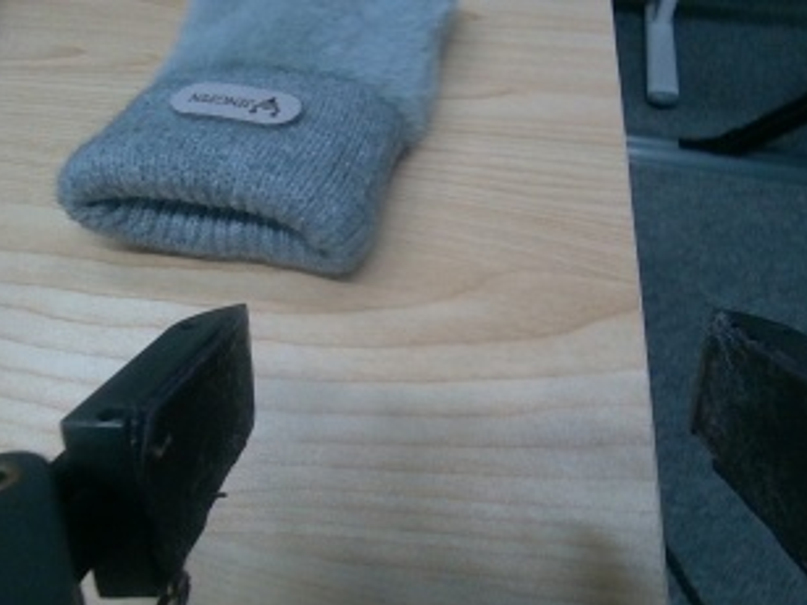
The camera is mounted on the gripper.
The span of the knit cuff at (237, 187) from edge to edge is 79 mm.
